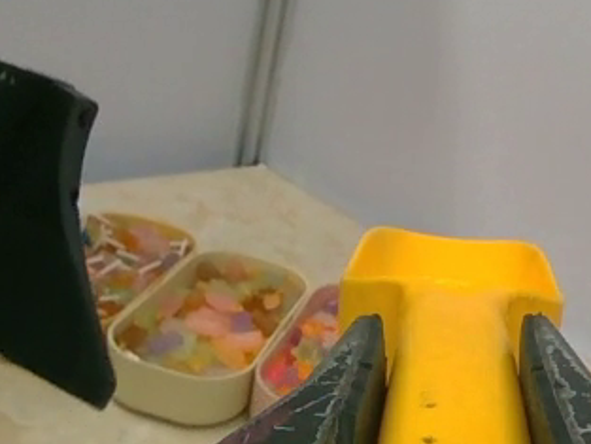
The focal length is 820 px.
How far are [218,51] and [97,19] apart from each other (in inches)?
6.23

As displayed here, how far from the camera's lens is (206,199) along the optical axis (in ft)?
3.037

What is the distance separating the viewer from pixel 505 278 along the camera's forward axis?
0.605 ft

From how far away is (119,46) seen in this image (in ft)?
3.046

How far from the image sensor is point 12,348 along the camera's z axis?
0.339m

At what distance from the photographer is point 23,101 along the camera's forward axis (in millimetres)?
333

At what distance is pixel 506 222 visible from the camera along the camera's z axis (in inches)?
32.38

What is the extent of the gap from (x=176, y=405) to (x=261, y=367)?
59mm

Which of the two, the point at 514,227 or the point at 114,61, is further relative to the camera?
the point at 114,61

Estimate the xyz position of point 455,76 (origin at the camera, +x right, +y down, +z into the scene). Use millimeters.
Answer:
(169, -154, 848)

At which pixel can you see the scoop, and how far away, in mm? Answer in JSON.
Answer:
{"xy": [450, 386], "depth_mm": 131}

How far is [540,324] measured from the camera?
5.20 inches

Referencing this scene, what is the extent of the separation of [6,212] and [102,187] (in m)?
0.573

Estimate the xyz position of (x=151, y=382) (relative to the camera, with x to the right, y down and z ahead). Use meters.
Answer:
(-0.088, 0.103, 0.558)

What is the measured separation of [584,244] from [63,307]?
561 mm

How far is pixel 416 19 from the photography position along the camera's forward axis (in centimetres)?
87.8

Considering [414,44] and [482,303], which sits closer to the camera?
[482,303]

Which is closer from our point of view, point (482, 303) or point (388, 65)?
point (482, 303)
